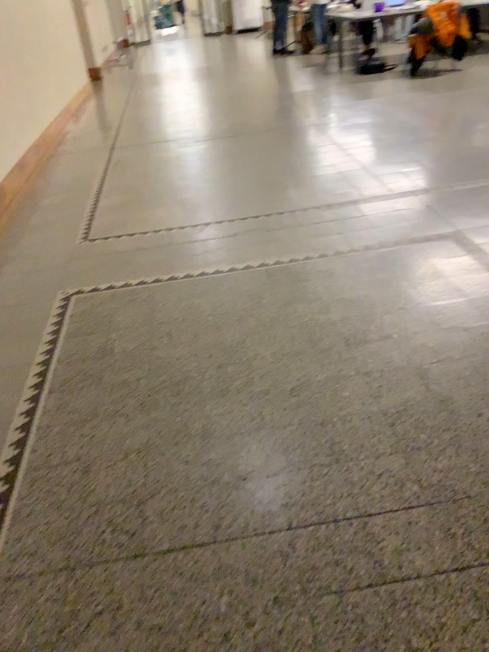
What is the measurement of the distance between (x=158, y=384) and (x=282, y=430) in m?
0.56

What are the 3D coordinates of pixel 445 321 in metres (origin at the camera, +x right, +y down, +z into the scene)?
(0.85, 0.01, 2.26)

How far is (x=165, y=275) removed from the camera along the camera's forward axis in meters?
2.91

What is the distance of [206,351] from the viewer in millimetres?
2262

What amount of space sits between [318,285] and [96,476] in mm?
1415

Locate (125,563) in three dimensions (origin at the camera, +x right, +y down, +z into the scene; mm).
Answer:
(-318, 655, 1446)

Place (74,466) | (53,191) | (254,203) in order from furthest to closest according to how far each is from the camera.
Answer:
(53,191) → (254,203) → (74,466)

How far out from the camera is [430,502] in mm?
1514

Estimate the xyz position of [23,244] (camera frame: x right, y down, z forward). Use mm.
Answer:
(-1440, -486, 3518)

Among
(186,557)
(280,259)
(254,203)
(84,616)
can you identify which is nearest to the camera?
(84,616)

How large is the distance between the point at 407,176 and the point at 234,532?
3144mm

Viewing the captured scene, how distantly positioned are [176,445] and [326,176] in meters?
2.85

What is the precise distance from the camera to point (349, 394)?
6.36 ft

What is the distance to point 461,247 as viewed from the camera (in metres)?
2.84

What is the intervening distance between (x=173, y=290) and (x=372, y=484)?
152cm

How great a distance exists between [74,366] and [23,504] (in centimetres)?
71

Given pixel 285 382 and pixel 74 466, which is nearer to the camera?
pixel 74 466

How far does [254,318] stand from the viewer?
2.44 metres

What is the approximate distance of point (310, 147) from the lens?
4766mm

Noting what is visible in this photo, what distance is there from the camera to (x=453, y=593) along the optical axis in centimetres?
129

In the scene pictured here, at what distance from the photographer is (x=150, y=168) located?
470 centimetres

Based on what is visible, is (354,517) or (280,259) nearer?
(354,517)

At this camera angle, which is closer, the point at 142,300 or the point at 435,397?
the point at 435,397
